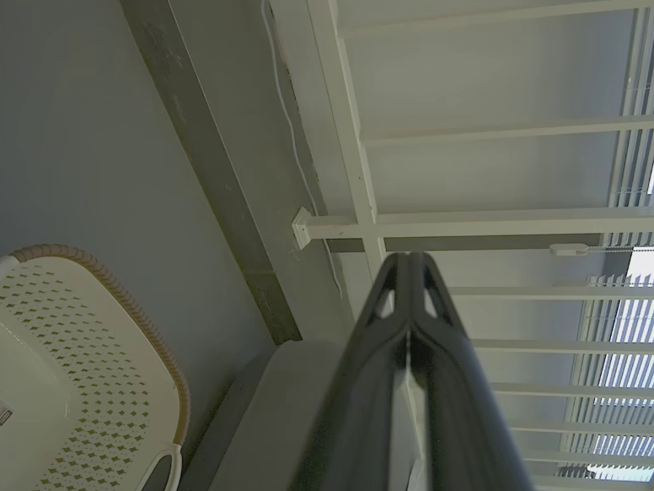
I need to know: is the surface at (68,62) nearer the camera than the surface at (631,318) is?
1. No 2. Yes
2.
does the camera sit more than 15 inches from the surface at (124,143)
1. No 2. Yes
2.
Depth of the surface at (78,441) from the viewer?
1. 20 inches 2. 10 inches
1.
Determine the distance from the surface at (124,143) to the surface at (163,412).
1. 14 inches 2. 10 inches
1.
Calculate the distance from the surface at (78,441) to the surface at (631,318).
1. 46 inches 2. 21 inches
1.
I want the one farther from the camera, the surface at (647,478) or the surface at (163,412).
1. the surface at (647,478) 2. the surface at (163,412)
1.
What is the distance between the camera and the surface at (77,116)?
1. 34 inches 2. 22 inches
2.
